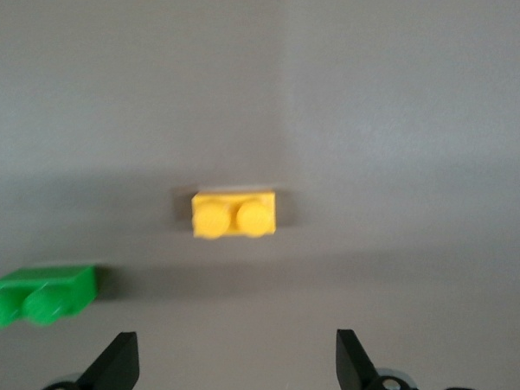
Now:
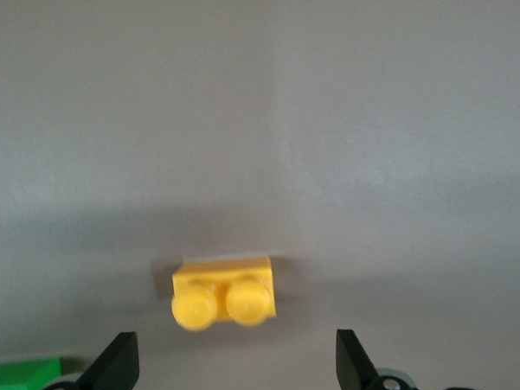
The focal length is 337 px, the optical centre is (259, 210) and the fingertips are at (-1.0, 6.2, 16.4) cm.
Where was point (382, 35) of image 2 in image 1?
out of view
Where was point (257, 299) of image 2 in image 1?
[261, 215]
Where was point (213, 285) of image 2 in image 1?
[226, 204]
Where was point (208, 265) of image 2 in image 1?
[220, 192]
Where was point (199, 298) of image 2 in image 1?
[215, 212]
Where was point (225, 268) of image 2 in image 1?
[235, 193]
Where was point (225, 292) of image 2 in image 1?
[235, 210]
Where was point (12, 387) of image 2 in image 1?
[59, 280]
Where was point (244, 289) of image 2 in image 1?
[251, 207]
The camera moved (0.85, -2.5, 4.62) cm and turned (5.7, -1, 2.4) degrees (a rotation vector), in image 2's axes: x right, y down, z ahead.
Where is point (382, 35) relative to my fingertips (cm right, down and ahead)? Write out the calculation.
Same point in image 1: out of view, so can't triangulate
Depth ≈ 24.3 cm
Right of the camera ≈ 9.0 cm
Down from the camera ≈ -12.8 cm
From the fingertips = (right, down, depth) - fingertips = (9.0, -12.8, 24.3) - (-1.0, 6.2, 16.4) = (10.0, -19.0, 7.9) cm
Between the fingers? no
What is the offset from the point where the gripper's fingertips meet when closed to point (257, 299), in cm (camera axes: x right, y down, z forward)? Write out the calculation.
Same point in image 1: (261, 215)
Lens distortion: small
Without the rotation = (261, 215) rotated by (-5.7, 1, -2.4) degrees = (268, 248)
Parallax in y = 248 - 299 = -51 px
Pixels from centre = 248 - 210 = 38 px
Depth = (focal length * move down - pixels from centre * move ahead) / parallax = (337 * (-2.5) - 38 * 4.62) / (-51) = (-842.5 - 175.56) / (-51) = -1018.06 / (-51) = 20.0 cm
Right of the camera = (x - centre x) * depth / focal length = (257 - 259) * 20.0 / 337 = -0.1 cm
Down from the camera = (y - centre y) * depth / focal length = (299 - 210) * 20.0 / 337 = 5.3 cm
From the fingertips = (right, down, depth) - fingertips = (-0.1, 5.3, 20.0) - (-1.0, 6.2, 16.4) = (0.9, -0.9, 3.6) cm
Between the fingers? no
